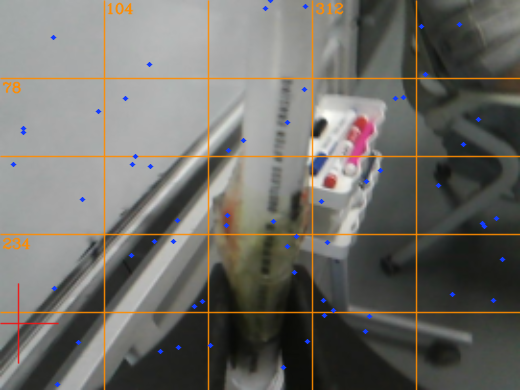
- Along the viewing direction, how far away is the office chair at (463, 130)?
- 79.9 centimetres
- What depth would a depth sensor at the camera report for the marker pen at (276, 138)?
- 7.3 centimetres
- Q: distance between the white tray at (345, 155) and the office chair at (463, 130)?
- 44.7 centimetres
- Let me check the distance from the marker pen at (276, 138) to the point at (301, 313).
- 3.9 centimetres
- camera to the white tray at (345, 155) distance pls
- 47.4 centimetres
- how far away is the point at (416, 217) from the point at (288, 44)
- 132.7 centimetres
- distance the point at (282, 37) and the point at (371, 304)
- 110.9 centimetres
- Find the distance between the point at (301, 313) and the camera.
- 8.5 centimetres
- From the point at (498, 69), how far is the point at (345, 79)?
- 25.9 centimetres
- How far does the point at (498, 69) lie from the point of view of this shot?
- 65.2 centimetres
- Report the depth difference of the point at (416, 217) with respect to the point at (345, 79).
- 67.8 centimetres
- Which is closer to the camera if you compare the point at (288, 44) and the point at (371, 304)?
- the point at (288, 44)
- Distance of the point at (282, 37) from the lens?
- 6.5 centimetres
